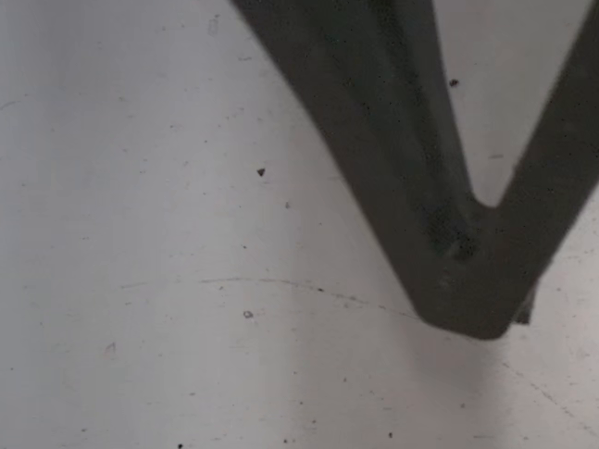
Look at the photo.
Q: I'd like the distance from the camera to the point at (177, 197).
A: 20.3cm.
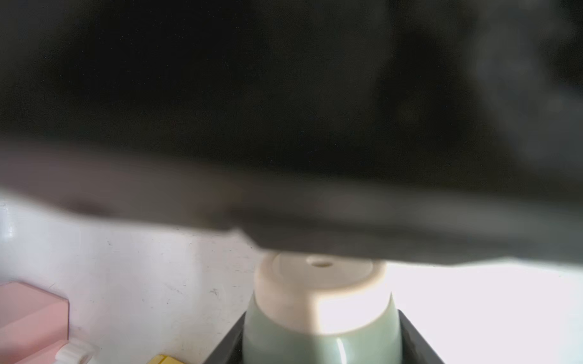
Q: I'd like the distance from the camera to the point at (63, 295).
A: 19.7cm.
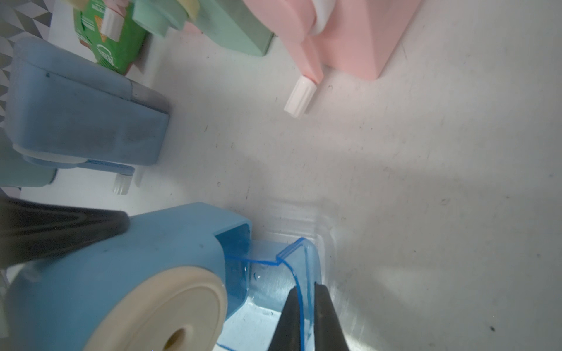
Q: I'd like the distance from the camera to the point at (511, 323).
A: 8.0cm.
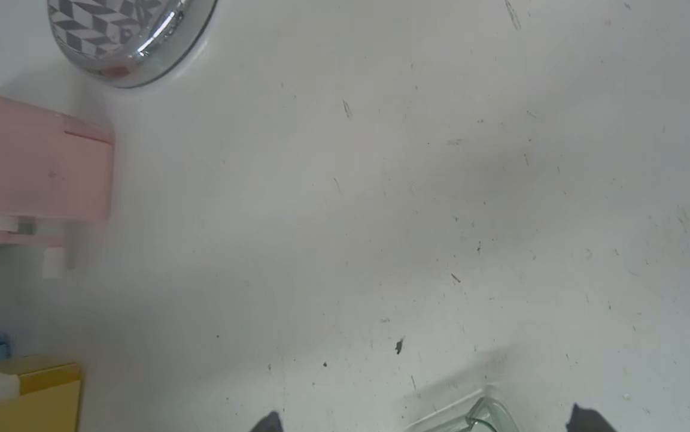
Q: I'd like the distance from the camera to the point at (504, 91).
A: 18.8cm.
